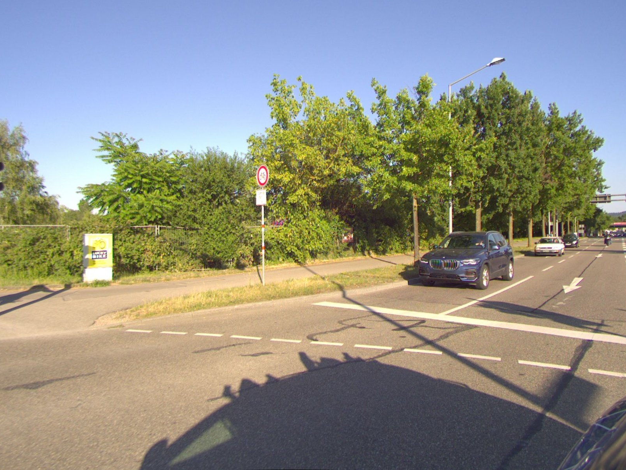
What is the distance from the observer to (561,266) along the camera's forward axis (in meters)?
18.5

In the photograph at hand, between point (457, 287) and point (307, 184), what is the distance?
1096 cm

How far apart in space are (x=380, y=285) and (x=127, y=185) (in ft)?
40.4

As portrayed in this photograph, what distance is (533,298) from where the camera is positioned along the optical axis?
9.65 m

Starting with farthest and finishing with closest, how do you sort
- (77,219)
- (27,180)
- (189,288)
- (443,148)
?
1. (27,180)
2. (443,148)
3. (77,219)
4. (189,288)

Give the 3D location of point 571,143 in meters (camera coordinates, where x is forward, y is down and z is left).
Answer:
(35.77, -7.85, -23.01)

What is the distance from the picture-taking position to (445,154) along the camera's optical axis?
15409 mm

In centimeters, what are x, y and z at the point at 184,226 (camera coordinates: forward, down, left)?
(1660, -37, 556)

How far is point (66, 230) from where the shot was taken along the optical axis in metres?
15.0

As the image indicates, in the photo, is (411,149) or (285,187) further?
(285,187)

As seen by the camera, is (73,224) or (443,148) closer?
(73,224)

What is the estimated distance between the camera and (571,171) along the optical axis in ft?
135

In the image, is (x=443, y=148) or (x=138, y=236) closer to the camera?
(x=138, y=236)

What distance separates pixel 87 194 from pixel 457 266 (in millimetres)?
14558

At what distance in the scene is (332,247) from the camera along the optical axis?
2161cm

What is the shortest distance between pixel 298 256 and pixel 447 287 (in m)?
7.90

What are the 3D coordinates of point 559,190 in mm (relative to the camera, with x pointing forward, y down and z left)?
(42312, -4541, -25972)

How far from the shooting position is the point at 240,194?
18.2 meters

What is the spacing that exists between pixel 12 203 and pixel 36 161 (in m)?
4.47

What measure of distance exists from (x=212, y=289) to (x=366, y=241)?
49.7 ft

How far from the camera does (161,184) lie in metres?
16.5

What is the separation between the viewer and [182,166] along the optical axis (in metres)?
16.8

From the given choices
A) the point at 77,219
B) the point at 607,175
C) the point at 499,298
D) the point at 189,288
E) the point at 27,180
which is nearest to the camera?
the point at 499,298
